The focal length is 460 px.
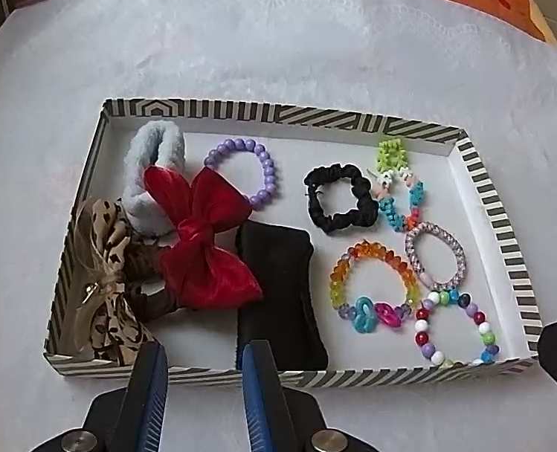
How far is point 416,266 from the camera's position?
33.1 centimetres

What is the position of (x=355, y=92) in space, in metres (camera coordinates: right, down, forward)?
(0.083, -0.137, 0.456)

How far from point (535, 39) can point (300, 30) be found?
1.171 feet

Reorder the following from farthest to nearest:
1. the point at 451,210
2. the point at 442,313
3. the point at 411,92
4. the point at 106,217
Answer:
the point at 411,92 → the point at 451,210 → the point at 442,313 → the point at 106,217

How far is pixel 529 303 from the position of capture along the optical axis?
0.300m

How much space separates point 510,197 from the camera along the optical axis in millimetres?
413

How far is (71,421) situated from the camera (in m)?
0.230

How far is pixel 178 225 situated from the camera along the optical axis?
0.887ft

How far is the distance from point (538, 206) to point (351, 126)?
213mm

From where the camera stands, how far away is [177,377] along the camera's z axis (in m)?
0.239

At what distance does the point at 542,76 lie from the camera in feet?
1.701

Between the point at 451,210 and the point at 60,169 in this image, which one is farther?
the point at 451,210

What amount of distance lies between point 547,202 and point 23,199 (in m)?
0.494

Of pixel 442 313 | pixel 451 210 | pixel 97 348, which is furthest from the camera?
pixel 451 210

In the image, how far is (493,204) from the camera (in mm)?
357

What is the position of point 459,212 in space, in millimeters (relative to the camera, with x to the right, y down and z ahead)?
(162, -12, 385)

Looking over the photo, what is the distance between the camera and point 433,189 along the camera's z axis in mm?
393

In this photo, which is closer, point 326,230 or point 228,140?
point 326,230

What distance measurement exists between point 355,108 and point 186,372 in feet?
1.041

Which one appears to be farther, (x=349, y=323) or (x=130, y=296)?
(x=349, y=323)

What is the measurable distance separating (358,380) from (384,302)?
0.072m

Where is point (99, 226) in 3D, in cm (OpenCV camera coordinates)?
(-11.6, 0.0, 28.0)

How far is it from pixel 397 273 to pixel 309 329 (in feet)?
0.323
